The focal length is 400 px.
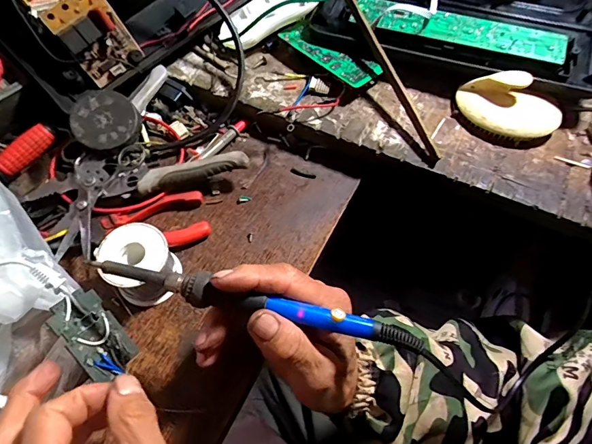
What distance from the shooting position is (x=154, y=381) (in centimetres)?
30.5

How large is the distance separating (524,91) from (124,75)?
39.0cm

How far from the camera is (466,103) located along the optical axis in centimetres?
38.6

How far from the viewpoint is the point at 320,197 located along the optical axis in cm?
39.0

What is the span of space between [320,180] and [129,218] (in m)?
0.181

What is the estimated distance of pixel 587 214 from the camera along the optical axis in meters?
0.342

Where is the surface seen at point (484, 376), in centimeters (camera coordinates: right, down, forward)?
(16.6, 13.6, 35.3)

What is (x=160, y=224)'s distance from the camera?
368mm

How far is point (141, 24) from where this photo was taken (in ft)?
1.412

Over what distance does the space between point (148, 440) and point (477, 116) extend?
367 mm

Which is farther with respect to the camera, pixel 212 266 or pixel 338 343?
pixel 212 266

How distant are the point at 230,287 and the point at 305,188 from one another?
17.8cm

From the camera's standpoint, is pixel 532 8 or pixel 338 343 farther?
pixel 532 8

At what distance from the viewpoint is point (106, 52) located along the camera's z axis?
39.3 cm

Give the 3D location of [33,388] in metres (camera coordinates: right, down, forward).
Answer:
(-0.161, 0.102, 0.246)

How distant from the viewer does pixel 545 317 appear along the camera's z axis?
74.2cm

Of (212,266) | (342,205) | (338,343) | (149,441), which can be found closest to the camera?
(149,441)

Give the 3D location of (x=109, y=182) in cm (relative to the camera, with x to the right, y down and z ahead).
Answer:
(-16.6, -3.5, 35.8)

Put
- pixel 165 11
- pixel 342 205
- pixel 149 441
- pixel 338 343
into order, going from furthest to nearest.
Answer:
pixel 165 11, pixel 342 205, pixel 338 343, pixel 149 441

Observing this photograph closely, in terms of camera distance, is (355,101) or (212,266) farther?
(355,101)

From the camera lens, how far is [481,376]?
35.3 centimetres

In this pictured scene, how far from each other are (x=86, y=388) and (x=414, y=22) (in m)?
0.422

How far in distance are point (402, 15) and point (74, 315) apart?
40.4 cm
